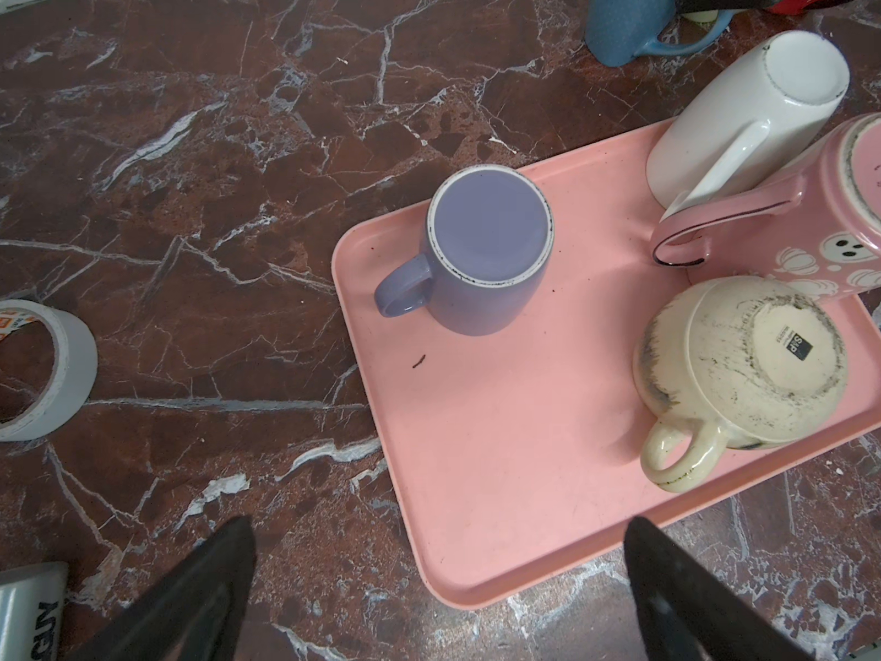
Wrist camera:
Prompt: If the arm picks up the purple mug at (489,252) and sets it down on the white mug at (746,114), is its sideways motion in the image leftward?
(1) yes
(2) no
Response: 2

Prompt: Scanning the photo from its right edge to its left, does the centre come after or before the white mug at (746,114)?
(1) before
(2) after
Response: 2

Prompt: If x runs from the photo's left edge rightward, is the pink mug at (860,218)'s x minus the purple mug at (489,252)'s x positive?
(1) no
(2) yes
Response: 2

